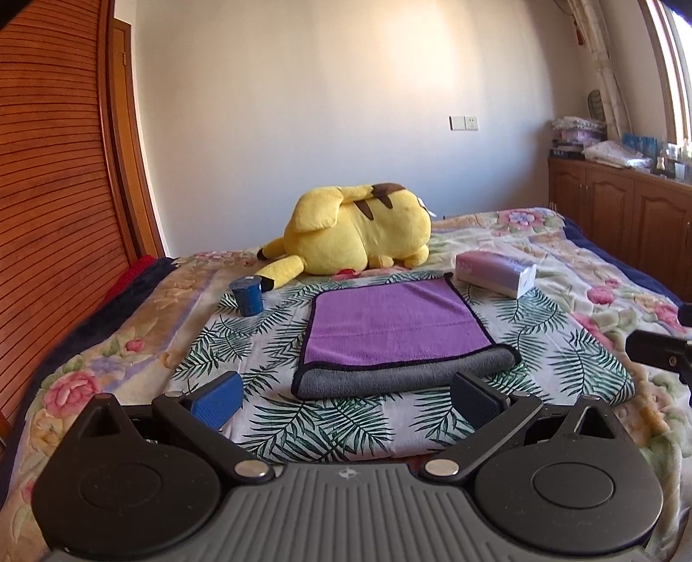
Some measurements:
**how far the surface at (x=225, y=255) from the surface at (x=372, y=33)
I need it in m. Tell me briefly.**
About 1.45 m.

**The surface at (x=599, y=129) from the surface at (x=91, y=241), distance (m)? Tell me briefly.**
approx 2.33 m

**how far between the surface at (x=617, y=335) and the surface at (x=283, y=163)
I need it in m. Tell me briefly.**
About 1.68 m apart.

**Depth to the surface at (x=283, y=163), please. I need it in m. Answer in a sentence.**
It's 1.63 m away.

